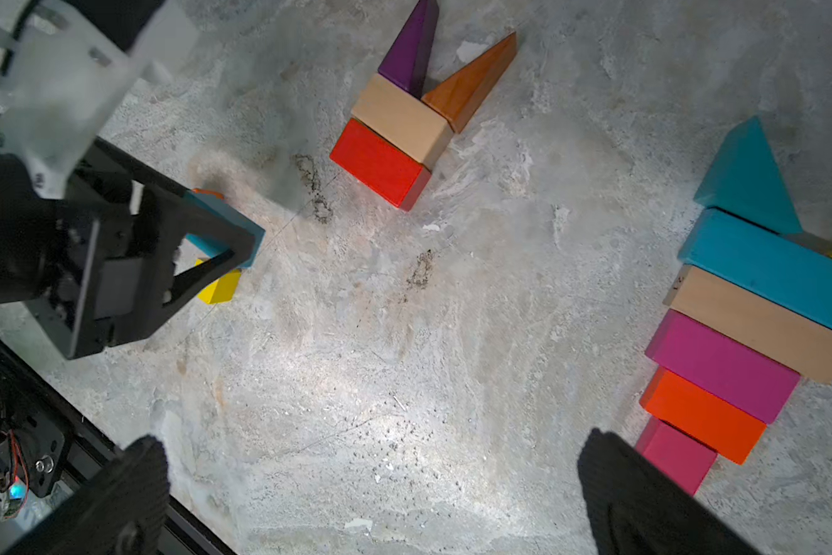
Sanity check: how long is the red block at 367,155 really (centimeters)? Return JSON.
Answer:
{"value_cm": 6.3}
Tell me how far into the scene the red block at 367,155 sits, measured from the camera. [centimeters] Return JSON.
Answer:
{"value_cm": 27.6}
